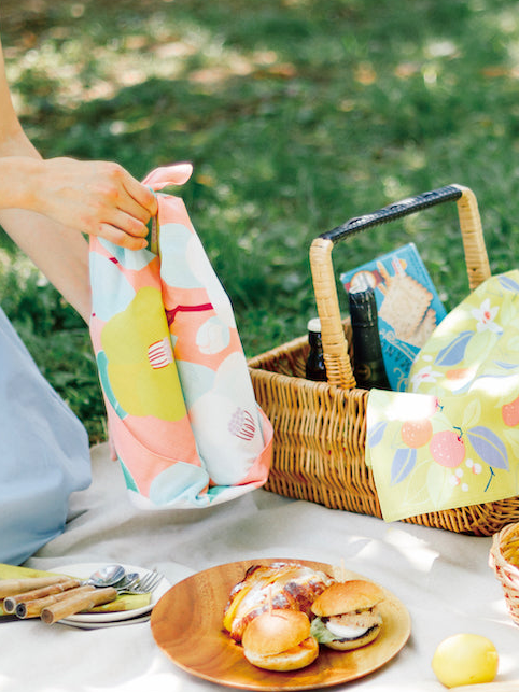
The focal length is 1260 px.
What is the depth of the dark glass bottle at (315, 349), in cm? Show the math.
Edges: (316, 317), (316, 381)
Real span across the line of sight ≈ 13.8 cm
Apparent span = 381 − 317 = 64 px
Depth = focal length × real span ÷ apparent span = 1260 × 13.8 ÷ 64 = 271.7 cm
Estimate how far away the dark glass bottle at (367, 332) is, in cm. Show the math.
Edges: (357, 291), (373, 387)
Real span across the line of sight ≈ 21.0 cm
Apparent span = √((373 − 357)² + (387 − 291)²) = 97 px
Depth = focal length × real span ÷ apparent span = 1260 × 21.0 ÷ 97 = 272.8 cm
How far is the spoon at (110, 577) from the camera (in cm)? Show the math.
Edges: (88, 578), (126, 577)
Real span across the line of sight ≈ 7.4 cm
Apparent span = √((126 − 88)² + (578 − 577)²) = 38 px
Depth = focal length × real span ÷ apparent span = 1260 × 7.4 ÷ 38 = 245.4 cm
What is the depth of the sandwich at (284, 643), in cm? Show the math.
Edges: (242, 645), (318, 645)
Real span across the line of sight ≈ 12.8 cm
Apparent span = 318 − 242 = 76 px
Depth = focal length × real span ÷ apparent span = 1260 × 12.8 ÷ 76 = 212.2 cm
